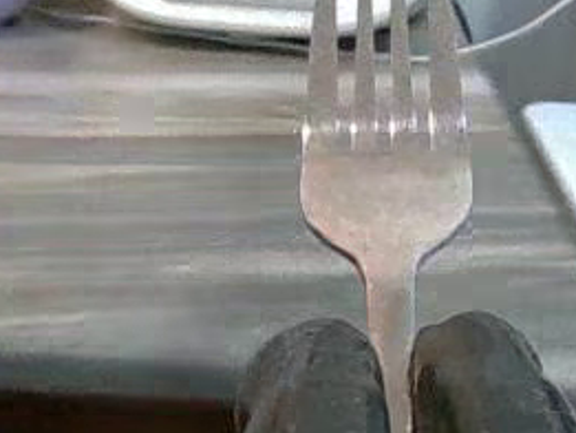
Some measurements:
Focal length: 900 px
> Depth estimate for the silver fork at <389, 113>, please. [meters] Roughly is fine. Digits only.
0.13
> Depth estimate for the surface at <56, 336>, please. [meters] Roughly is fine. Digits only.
0.28
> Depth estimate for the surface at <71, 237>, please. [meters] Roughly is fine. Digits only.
0.35
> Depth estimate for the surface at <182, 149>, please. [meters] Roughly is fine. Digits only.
0.44
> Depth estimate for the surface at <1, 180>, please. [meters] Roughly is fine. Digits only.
0.40
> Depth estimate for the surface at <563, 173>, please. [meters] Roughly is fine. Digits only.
0.45
